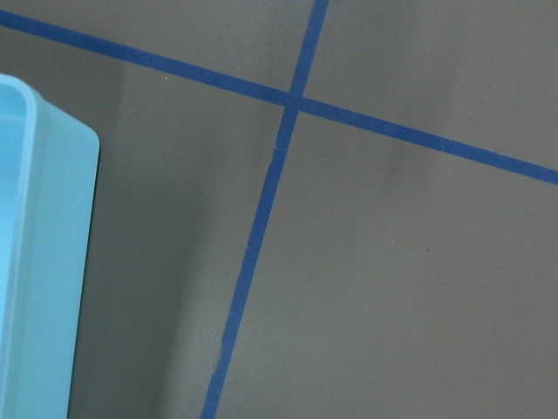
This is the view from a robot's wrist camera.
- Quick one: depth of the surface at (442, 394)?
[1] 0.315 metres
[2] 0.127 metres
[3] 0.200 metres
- [1] 0.315 metres
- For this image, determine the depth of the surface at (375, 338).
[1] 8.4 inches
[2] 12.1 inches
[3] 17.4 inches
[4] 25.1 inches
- [2] 12.1 inches
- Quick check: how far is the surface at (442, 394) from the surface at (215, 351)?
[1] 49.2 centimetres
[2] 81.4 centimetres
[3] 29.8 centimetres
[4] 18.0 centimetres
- [4] 18.0 centimetres
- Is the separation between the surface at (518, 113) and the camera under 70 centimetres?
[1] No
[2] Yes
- [2] Yes
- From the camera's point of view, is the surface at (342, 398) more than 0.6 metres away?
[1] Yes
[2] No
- [2] No
